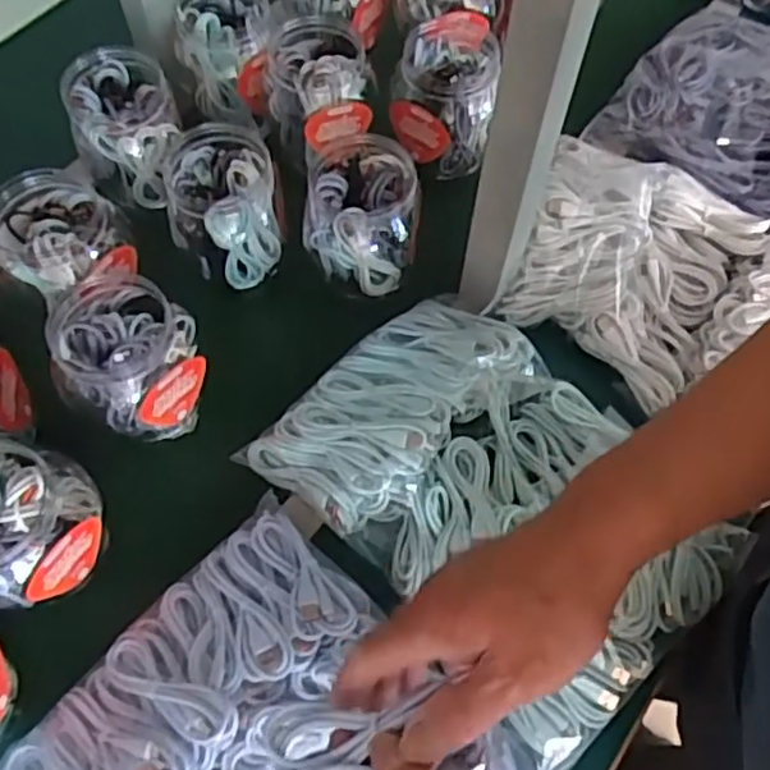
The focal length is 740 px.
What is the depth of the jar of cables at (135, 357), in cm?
62.6
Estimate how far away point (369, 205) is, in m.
0.64
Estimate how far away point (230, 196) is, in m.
0.65
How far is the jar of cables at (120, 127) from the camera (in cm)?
73.3
